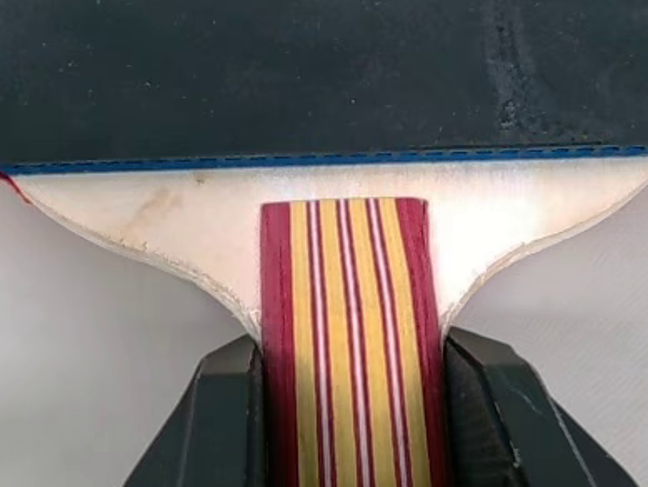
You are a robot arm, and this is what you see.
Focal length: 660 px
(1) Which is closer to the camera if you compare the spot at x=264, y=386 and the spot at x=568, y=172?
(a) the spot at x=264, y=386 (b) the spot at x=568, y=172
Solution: (a)
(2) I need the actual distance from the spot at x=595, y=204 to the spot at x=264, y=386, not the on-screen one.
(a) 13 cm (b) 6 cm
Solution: (b)
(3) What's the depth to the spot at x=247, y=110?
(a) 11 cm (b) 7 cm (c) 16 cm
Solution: (a)
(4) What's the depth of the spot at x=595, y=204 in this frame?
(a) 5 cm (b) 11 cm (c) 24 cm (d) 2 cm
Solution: (b)
